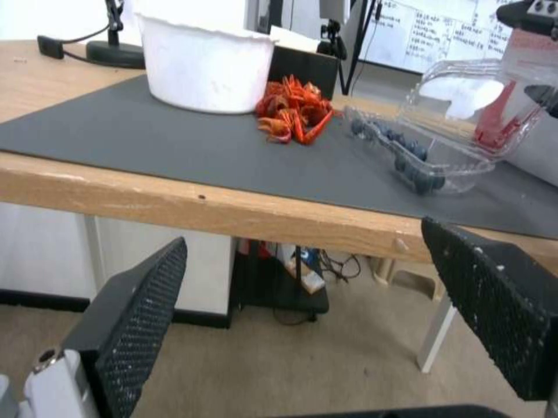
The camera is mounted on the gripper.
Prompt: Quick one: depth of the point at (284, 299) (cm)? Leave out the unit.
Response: 125

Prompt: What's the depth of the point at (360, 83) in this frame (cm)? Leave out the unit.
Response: 269

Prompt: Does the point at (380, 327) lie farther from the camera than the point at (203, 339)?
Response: yes

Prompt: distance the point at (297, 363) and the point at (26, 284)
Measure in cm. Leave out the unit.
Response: 111

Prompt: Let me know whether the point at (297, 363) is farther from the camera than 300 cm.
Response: no

